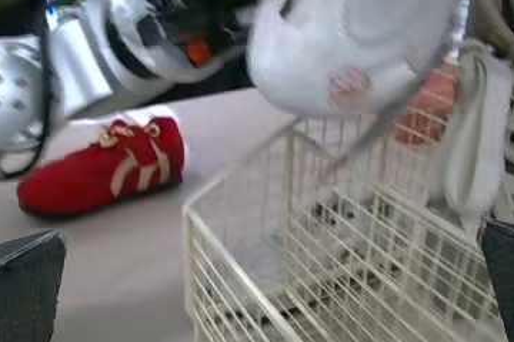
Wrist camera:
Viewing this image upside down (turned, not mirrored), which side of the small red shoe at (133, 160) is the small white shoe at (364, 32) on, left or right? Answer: Left.
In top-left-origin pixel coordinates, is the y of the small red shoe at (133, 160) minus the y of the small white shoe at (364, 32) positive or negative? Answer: Positive.
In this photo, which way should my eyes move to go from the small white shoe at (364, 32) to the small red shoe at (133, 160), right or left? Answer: Left.
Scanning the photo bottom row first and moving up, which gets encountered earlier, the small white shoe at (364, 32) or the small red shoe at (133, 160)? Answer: The small red shoe.
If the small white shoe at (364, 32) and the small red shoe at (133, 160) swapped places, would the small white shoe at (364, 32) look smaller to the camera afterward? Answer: Yes.
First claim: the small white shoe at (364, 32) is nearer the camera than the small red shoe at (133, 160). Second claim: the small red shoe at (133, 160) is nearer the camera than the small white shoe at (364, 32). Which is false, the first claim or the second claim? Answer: The second claim.
